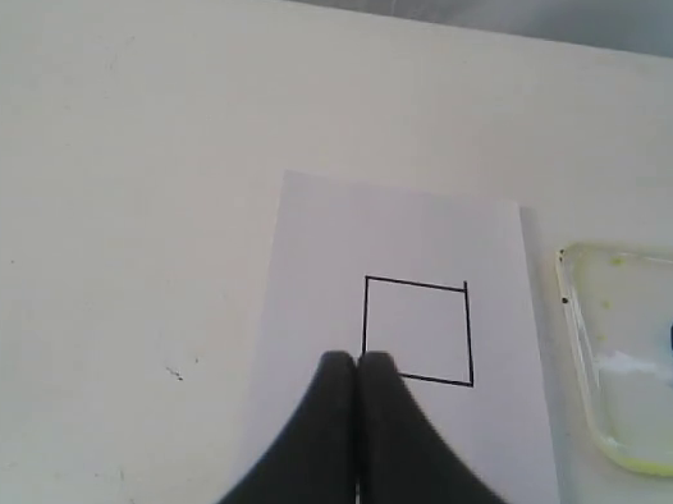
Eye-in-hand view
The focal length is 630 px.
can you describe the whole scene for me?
a sheet of white paper with a black square outline drawn on it lies on a pale, lightly marked surface. a shallow tray with a yellowish rim is partly in view on the right, with something dark at the photo's edge. a dark pointed gripper reaches in from the bottom and covers part of the paper.
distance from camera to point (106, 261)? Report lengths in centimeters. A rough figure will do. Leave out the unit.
47
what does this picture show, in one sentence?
a dark gripper over a sheet of paper with a square outline on it, next to a shallow tray on a pale surface.
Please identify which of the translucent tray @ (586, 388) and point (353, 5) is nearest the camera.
translucent tray @ (586, 388)
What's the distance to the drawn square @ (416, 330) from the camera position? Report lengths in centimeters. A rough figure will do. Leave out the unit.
48
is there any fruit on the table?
no, there's no fruit in view.
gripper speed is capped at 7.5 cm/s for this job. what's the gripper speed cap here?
the gripper speed is capped at 7.5 cm/s.
